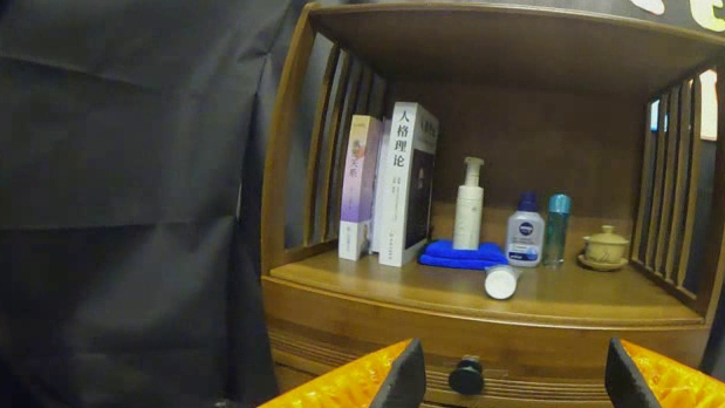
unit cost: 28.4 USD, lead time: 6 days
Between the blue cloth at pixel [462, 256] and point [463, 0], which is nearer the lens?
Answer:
The blue cloth at pixel [462, 256], I think.
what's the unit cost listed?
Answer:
28.4 USD
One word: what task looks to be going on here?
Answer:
Tidying
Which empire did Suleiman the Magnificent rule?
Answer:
The Ottoman Empire
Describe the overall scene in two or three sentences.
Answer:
A brown wooden cabinet with an open shelf holds books, a folded blue cloth, several toiletry containers and a small lidded cup on a saucer. Below the shelf is a drawer front with a dark round knob, and black fabric hangs on the left. Two orange and black gripper fingers reach in from the bottom edge.
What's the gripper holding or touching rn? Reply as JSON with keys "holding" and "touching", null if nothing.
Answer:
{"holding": null, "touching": null}
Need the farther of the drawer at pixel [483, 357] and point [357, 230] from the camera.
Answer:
Point [357, 230], I'd say.
